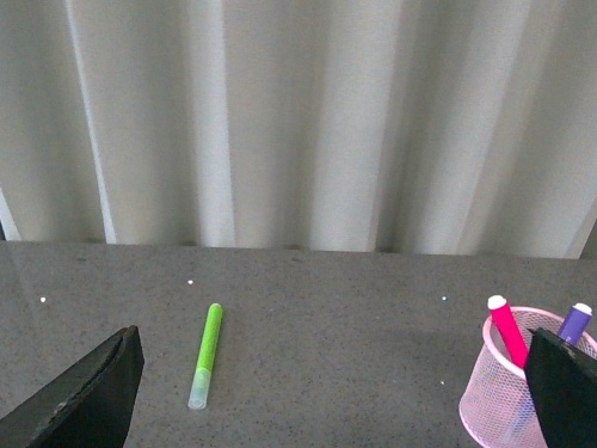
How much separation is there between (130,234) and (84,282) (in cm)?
10.0

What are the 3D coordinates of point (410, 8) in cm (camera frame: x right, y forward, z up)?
(11.6, 50.7, 22.3)

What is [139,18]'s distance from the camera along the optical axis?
521 millimetres

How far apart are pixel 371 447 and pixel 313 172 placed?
349 millimetres

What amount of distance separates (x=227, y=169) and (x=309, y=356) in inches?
9.74

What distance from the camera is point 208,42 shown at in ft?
1.696

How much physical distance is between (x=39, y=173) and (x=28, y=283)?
5.66 inches

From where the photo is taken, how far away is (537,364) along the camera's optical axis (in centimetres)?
9.7

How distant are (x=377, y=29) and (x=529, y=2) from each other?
0.502ft

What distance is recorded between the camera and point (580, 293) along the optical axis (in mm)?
609

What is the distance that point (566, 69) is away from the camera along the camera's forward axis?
1.887ft

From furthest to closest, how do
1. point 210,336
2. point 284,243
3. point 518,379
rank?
point 284,243
point 210,336
point 518,379

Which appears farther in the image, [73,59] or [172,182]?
[172,182]

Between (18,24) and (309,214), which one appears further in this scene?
(309,214)

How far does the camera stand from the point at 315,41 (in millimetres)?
540

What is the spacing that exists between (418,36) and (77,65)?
0.382 m

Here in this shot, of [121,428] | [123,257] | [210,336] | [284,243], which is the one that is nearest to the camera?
[121,428]

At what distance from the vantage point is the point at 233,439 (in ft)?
1.278

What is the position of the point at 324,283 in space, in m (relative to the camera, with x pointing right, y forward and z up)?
(0.032, 0.594, -0.075)

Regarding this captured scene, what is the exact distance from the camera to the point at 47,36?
1.746 ft

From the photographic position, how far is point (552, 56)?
0.571 meters

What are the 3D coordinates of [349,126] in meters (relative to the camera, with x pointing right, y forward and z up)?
(0.060, 0.571, 0.115)
